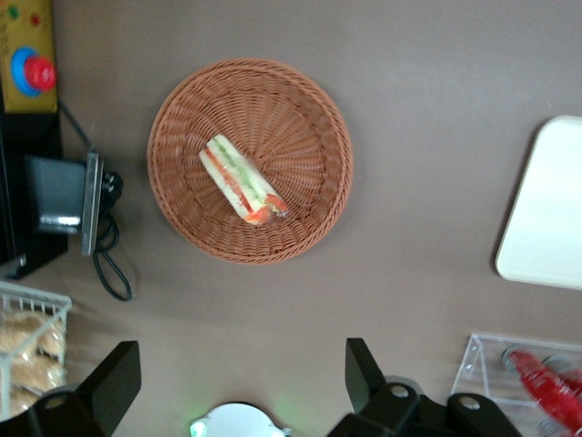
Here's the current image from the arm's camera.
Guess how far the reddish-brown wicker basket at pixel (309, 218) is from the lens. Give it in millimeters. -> I'd say 549mm.
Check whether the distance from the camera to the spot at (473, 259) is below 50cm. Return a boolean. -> False
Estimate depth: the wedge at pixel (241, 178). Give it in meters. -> Looks like 0.47m.
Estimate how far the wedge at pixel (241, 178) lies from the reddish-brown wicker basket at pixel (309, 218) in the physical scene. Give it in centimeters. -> It's about 14cm.
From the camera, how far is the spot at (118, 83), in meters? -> The camera is 0.52m from the spot at (118, 83).
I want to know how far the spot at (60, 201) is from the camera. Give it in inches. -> Estimated at 21in.
